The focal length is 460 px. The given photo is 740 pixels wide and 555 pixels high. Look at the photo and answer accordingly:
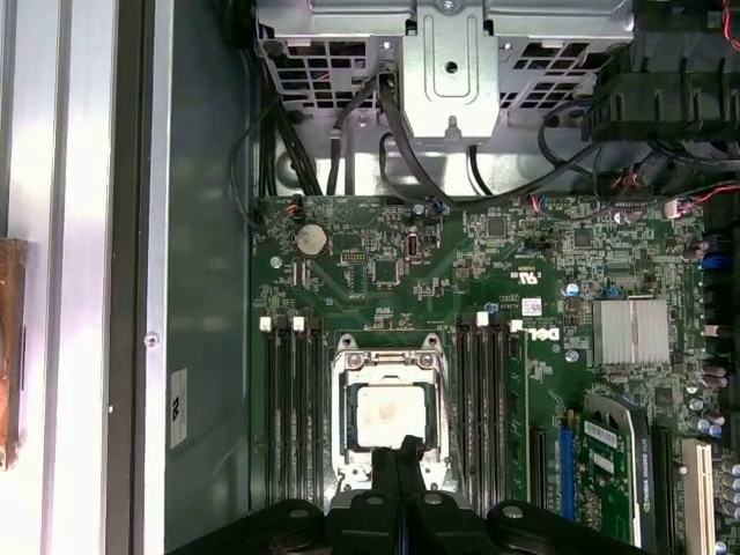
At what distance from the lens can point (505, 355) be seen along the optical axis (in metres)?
0.296

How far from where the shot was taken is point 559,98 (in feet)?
0.996

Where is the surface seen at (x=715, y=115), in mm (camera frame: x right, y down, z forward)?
(182, -89, 238)

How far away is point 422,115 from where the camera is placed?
22.9 cm

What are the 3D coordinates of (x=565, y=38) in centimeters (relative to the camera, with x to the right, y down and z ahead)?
(10.2, -12.6, 23.4)

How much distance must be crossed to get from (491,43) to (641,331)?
201 millimetres

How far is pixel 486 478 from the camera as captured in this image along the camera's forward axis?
29.7 centimetres

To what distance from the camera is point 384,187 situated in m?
0.321

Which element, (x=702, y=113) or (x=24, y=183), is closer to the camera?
(x=702, y=113)

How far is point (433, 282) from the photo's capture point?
0.306 m

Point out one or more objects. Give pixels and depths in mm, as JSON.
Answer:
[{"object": "finned heatsink", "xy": [630, 331], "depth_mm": 296}]

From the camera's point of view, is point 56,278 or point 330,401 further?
point 56,278

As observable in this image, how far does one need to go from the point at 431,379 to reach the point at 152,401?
18.5cm

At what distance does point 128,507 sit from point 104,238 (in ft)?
0.768

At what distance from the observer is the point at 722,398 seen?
299mm

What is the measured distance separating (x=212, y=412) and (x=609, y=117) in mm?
256

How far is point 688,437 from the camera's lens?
0.991 feet

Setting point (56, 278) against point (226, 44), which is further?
point (56, 278)
